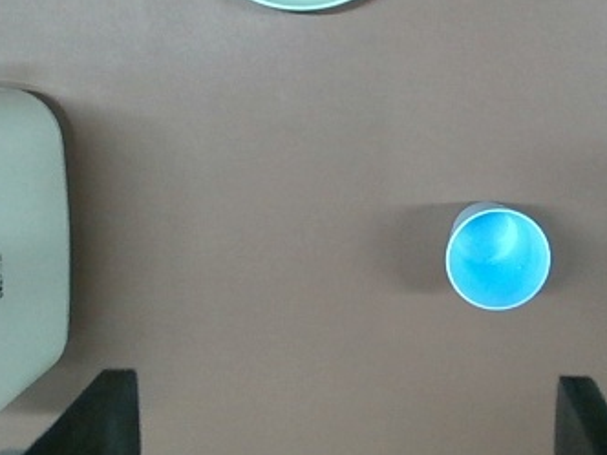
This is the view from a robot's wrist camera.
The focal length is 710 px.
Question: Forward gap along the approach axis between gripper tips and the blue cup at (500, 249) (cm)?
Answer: 42.5 cm

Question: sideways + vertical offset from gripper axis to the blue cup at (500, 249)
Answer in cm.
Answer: Right 9.9 cm; down 6.1 cm

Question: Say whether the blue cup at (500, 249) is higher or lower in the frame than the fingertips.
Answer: Higher

